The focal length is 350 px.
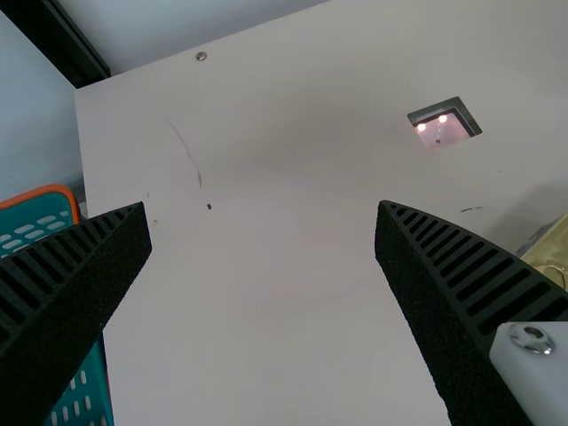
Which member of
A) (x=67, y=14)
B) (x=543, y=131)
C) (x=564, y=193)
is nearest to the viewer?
(x=564, y=193)

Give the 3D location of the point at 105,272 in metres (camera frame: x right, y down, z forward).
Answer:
(-0.050, 0.018, 0.097)

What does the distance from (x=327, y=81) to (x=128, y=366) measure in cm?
35.5

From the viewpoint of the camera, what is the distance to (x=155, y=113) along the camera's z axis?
40.6 cm

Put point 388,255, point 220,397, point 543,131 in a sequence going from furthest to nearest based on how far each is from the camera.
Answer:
point 543,131, point 220,397, point 388,255

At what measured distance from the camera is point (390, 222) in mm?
111

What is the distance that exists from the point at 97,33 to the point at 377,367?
492 millimetres

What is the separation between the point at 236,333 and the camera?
1.004ft

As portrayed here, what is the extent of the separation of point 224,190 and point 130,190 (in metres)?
0.105

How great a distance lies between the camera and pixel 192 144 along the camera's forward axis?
0.384 meters

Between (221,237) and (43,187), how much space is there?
0.274 meters

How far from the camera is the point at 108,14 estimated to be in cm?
41.5

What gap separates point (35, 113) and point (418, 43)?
0.532 meters

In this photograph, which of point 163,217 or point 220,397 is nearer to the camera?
point 220,397

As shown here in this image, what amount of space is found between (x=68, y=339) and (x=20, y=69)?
1.657 feet

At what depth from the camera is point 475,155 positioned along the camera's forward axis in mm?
343

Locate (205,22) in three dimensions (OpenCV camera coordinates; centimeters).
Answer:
(-10.6, -24.9, 46.2)

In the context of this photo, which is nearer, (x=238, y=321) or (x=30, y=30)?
(x=238, y=321)

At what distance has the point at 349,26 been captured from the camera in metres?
0.423

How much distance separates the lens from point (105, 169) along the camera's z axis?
38.6cm

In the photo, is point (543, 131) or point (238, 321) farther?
point (543, 131)

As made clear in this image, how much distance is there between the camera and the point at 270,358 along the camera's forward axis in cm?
29.6

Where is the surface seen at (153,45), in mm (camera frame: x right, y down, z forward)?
(-178, -219, 465)
